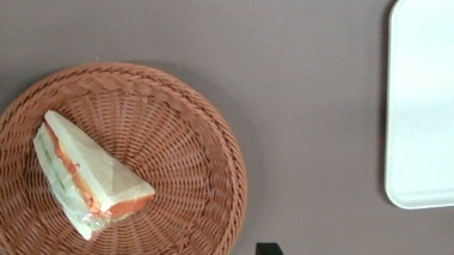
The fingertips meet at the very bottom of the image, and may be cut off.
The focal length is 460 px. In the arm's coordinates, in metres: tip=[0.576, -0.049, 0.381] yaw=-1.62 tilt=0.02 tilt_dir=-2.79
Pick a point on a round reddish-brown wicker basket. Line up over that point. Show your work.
Round reddish-brown wicker basket: pixel (189, 247)
Spot straight below the gripper: (164, 89)
Gap right in the image ≈ 0.026 m
Gap up in the image ≈ -0.197 m
Image right, in the arm's axes = (cos(yaw), sin(yaw)) = (cos(-1.62), sin(-1.62)) = (-0.049, -0.999)
Image up, in the arm's axes = (-sin(yaw), cos(yaw)) = (0.999, -0.049)
Move = gap right × image right + gap up × image up = 0.026 × (-0.049, -0.999) + (-0.197) × (0.999, -0.049) = (-0.198, -0.016) m
Goal = tip + move = (0.576, -0.049) + (-0.198, -0.016) = (0.378, -0.065) m
Length of the move = √((-0.198)² + (-0.016)²) = 0.199 m
Lined up already (within 0.02 m)? 0.199 ≥ 0.02, so no
